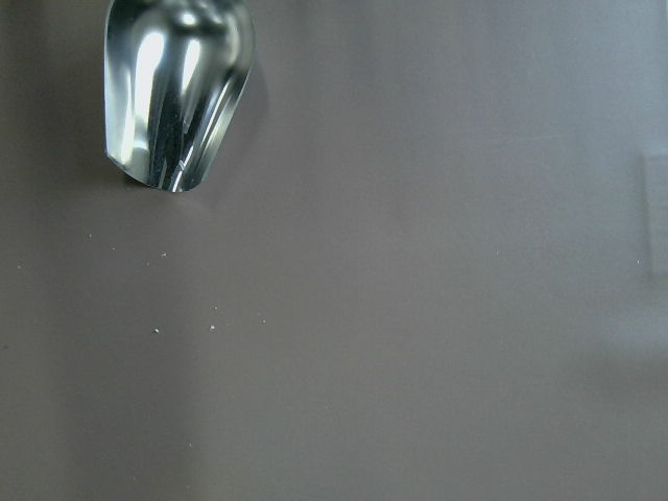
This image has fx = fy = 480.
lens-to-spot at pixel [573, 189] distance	37.5 centimeters.
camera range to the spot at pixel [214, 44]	32.7 centimeters.
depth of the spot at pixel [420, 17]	36.5 centimeters.
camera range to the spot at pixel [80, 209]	34.5 centimeters.
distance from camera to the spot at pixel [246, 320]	35.5 centimeters.
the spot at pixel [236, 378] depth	35.4 centimeters.
